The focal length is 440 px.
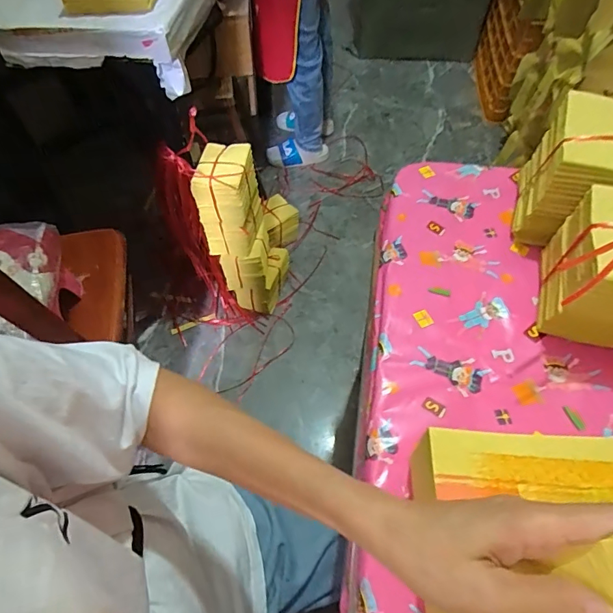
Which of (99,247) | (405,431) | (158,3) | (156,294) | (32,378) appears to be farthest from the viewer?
(156,294)

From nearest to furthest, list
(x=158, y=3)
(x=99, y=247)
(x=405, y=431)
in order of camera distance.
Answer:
1. (x=405, y=431)
2. (x=158, y=3)
3. (x=99, y=247)

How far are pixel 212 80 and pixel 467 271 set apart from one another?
966 mm

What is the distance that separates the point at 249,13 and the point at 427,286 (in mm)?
1002

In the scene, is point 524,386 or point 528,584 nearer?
point 528,584

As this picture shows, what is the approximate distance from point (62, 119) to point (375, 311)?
1368 mm

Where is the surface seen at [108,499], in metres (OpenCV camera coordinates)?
(-0.178, 0.172, 0.388)

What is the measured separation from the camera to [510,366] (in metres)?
0.519

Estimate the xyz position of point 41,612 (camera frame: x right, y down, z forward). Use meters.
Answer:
(-0.129, 0.148, 0.208)

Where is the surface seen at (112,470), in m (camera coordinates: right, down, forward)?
(-0.146, 0.122, 0.323)

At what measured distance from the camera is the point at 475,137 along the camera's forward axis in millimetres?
1755

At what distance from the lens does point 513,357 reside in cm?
52.4

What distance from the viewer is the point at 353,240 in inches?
59.36

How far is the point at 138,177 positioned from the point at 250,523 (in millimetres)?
1346

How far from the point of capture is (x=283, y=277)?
1411mm

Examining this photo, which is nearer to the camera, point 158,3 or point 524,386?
point 524,386

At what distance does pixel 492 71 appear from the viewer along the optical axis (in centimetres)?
171.7

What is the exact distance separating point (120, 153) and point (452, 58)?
4.690ft

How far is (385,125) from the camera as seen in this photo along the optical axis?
178.0 centimetres

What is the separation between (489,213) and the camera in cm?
62.5

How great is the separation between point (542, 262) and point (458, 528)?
42.1 centimetres

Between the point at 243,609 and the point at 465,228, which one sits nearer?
the point at 243,609

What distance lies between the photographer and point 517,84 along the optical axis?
1.570 metres
